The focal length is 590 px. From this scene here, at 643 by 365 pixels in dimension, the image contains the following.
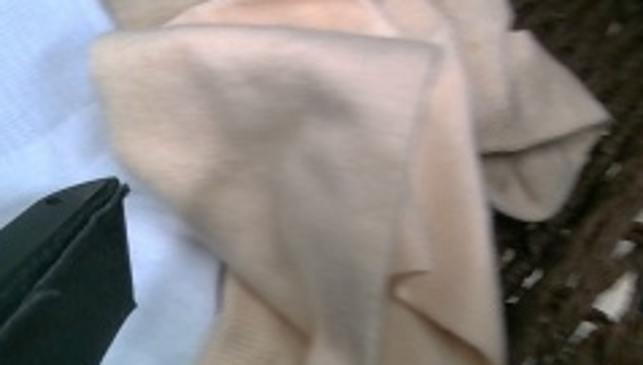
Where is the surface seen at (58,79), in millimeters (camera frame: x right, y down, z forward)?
(-71, -28, 158)

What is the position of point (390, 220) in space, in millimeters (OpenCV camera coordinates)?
(14, 7, 117)

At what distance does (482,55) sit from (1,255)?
0.151 metres

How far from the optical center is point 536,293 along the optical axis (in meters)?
0.176

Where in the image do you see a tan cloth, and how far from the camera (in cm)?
(452,20), 18.3 cm

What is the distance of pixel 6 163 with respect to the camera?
15.5cm

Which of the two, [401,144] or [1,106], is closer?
[401,144]

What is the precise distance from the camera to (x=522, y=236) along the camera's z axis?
0.207 m

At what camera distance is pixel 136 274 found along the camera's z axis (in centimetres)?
16.3

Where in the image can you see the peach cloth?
(322, 206)

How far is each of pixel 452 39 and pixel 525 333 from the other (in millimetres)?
89

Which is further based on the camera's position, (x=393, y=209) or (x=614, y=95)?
(x=614, y=95)

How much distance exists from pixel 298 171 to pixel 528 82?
98mm

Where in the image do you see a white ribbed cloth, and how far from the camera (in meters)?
(4, 112), 0.154 meters

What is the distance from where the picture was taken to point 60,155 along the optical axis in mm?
160

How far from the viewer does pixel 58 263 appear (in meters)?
0.074

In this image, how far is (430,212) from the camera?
158 mm

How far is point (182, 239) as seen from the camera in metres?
0.166

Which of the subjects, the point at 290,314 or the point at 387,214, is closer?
the point at 387,214

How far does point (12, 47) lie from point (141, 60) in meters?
0.045
